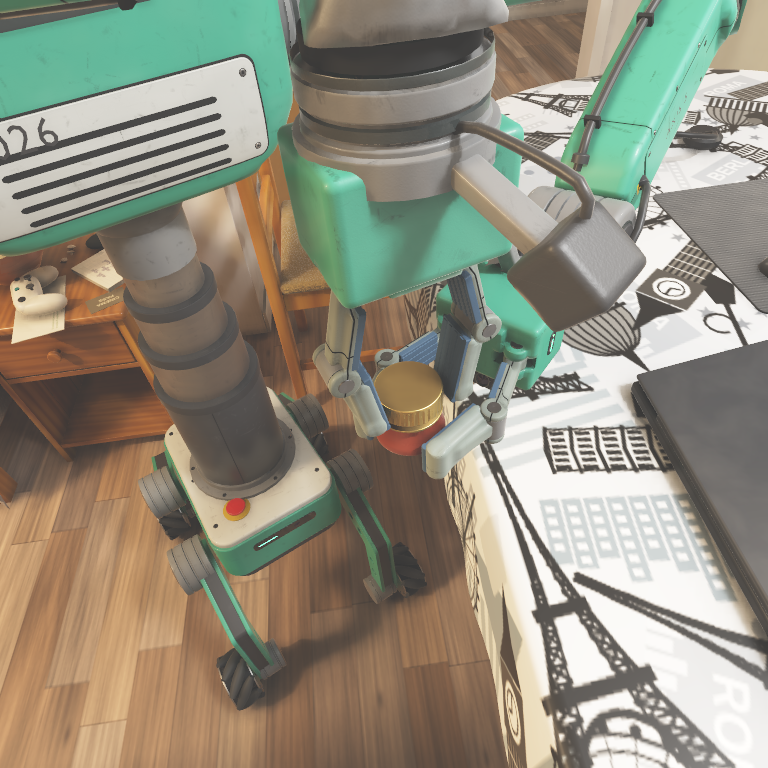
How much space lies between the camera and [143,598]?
1279 mm

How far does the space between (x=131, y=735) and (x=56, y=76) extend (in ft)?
3.807

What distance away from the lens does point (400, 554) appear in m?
1.207

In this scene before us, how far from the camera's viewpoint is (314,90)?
0.519 feet

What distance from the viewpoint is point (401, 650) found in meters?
1.162

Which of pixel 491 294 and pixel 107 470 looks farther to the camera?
pixel 107 470

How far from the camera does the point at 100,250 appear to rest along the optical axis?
1371 millimetres

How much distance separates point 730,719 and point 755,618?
0.086 metres

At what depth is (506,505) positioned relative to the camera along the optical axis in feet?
1.748

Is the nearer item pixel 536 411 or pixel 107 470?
pixel 536 411

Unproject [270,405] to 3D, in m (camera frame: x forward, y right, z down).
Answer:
(0.946, -0.194, 0.037)

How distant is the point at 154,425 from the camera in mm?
1533

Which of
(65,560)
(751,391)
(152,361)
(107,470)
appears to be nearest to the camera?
(751,391)

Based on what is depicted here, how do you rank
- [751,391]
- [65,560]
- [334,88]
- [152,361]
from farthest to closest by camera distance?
[65,560] → [152,361] → [751,391] → [334,88]

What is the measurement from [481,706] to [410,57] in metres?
1.192

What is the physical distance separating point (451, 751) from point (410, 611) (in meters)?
0.269

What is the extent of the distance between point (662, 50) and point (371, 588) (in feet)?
3.438

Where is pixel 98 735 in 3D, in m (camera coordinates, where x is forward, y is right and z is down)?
(1.096, -0.565, 0.695)

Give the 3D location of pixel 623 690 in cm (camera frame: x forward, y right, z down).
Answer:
(42.0, 18.2, 23.2)

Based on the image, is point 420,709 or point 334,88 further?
point 420,709

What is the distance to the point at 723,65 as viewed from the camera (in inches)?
102.40

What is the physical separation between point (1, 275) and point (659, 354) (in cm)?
133.6

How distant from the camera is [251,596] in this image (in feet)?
4.146
